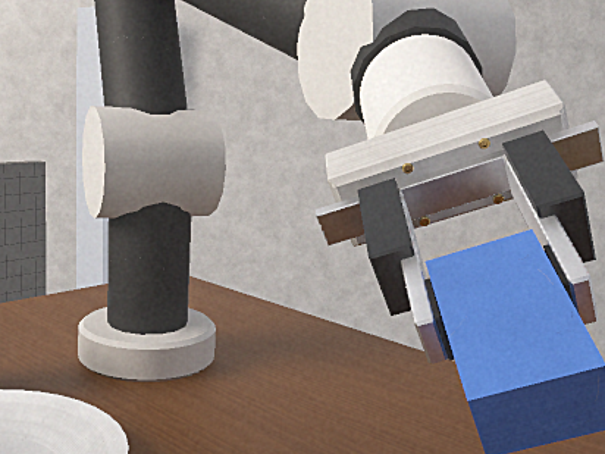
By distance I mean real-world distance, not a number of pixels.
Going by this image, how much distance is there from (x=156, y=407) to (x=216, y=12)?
12.32 inches

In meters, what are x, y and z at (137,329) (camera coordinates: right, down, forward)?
(-0.144, 0.090, 0.641)

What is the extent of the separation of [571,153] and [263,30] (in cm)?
27.9

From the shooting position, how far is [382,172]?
338 mm

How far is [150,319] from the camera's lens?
64.0 centimetres

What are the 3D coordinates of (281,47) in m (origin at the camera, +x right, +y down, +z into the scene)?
(-0.016, -0.129, 0.541)

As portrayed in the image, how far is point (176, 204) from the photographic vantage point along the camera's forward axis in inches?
24.88

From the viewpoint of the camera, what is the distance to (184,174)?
616mm

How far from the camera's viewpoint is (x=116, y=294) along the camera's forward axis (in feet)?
2.110

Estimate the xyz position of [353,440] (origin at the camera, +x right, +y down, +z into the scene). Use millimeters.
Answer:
(37, 158, 554)

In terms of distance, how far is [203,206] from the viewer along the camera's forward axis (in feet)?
2.115

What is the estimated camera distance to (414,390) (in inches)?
25.87

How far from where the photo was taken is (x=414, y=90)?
14.04 inches

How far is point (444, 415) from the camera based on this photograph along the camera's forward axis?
610 mm
